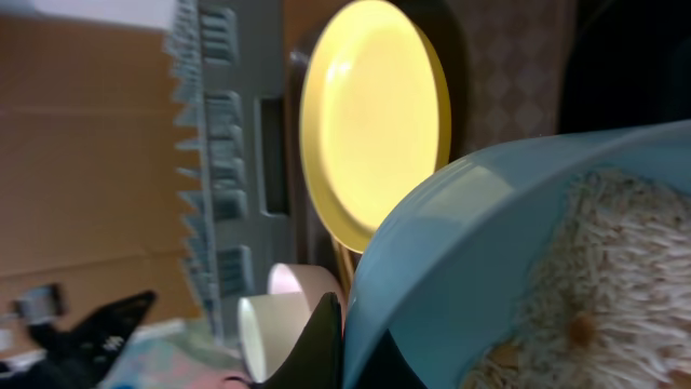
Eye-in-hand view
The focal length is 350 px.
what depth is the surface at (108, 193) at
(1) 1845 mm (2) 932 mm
2
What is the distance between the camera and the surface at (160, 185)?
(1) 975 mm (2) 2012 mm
1
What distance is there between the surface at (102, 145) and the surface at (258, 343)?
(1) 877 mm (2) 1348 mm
1
